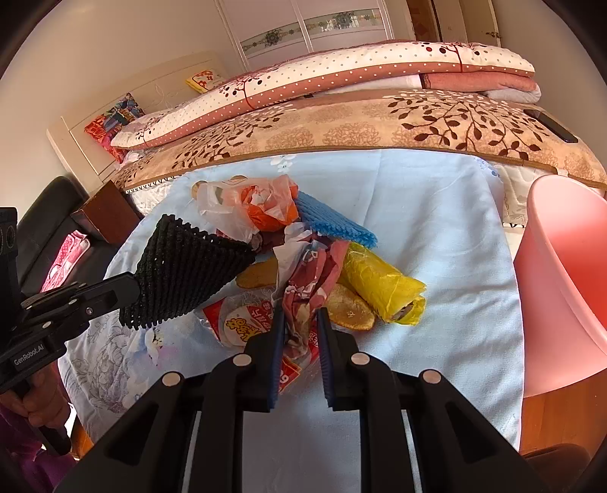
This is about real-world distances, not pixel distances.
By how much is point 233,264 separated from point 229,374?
0.097 metres

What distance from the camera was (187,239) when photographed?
5.11 inches

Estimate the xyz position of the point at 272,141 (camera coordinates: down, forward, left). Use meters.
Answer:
(-0.238, 0.437, 0.060)

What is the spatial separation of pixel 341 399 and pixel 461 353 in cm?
9.9

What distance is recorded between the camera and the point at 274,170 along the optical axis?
322 mm

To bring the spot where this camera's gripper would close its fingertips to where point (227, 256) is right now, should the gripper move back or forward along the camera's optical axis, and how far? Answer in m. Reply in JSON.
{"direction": "forward", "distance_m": 0.023}

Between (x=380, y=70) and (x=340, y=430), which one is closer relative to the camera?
(x=340, y=430)

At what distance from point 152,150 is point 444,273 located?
3.933 ft

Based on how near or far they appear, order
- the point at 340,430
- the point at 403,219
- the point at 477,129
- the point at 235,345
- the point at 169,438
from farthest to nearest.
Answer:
the point at 477,129
the point at 403,219
the point at 235,345
the point at 340,430
the point at 169,438

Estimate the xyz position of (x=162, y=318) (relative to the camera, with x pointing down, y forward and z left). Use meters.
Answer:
(0.046, 0.151, 0.105)

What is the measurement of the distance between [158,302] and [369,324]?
141mm

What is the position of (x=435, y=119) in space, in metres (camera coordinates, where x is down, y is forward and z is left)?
(-0.246, 0.312, -0.238)

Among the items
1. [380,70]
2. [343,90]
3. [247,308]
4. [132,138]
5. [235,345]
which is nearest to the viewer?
[235,345]

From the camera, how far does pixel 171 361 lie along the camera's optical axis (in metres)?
0.168

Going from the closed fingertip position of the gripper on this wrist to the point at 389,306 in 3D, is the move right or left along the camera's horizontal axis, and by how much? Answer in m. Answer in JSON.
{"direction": "right", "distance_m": 0.047}

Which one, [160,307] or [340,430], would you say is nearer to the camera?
[340,430]

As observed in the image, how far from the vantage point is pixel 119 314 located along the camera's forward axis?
12.8cm

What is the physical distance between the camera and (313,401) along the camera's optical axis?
4.87 inches

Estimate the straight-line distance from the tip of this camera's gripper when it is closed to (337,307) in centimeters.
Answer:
3.0

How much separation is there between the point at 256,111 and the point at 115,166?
1.124 meters

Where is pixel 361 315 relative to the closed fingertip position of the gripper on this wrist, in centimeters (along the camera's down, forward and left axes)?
(0.0, 1.1, -3.6)

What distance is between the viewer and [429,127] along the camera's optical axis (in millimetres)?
311

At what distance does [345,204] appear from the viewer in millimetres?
239

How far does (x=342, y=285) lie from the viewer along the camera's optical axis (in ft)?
0.512

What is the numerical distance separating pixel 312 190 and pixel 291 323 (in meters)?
0.188

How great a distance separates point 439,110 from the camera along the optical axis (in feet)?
1.052

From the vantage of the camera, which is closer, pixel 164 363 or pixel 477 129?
pixel 164 363
